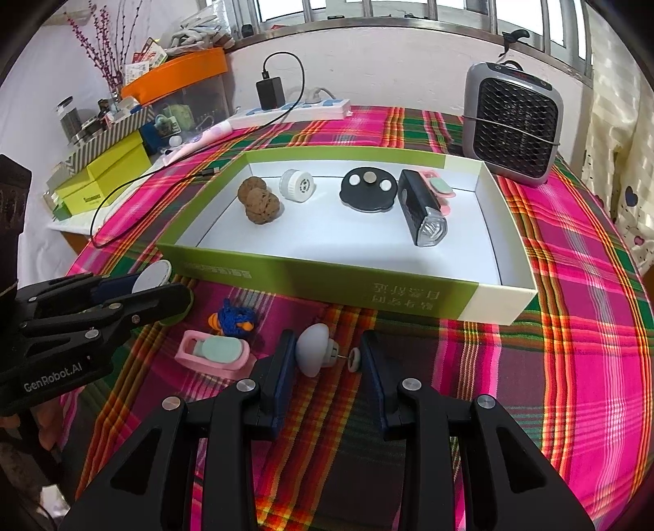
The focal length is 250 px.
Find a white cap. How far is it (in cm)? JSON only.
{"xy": [296, 185], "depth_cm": 20.0}
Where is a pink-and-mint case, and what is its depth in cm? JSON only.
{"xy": [215, 351], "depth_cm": 11.2}
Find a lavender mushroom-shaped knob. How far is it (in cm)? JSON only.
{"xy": [313, 353], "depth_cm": 10.6}
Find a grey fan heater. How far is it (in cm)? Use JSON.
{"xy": [511, 127], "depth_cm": 17.0}
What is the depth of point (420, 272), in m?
0.153
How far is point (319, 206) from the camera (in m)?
0.209
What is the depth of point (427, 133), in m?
0.315
